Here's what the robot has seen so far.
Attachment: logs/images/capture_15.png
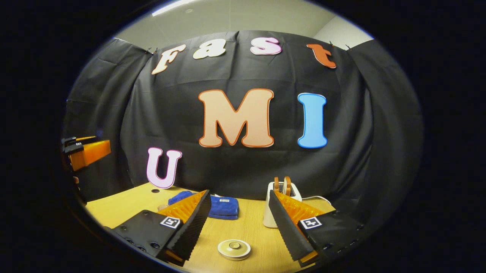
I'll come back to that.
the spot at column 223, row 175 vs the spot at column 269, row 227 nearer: The spot at column 269, row 227
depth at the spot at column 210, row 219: 0.398 metres
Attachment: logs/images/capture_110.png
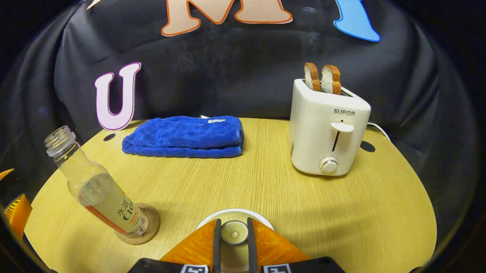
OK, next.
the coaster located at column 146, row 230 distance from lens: 0.174 metres
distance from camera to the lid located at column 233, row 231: 0.117 metres
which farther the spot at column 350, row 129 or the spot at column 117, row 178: The spot at column 117, row 178
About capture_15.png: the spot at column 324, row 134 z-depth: 0.523 metres
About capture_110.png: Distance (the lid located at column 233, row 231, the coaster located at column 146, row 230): 0.162 metres
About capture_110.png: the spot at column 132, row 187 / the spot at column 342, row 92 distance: 0.500 metres
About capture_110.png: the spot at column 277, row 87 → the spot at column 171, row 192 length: 0.429 metres
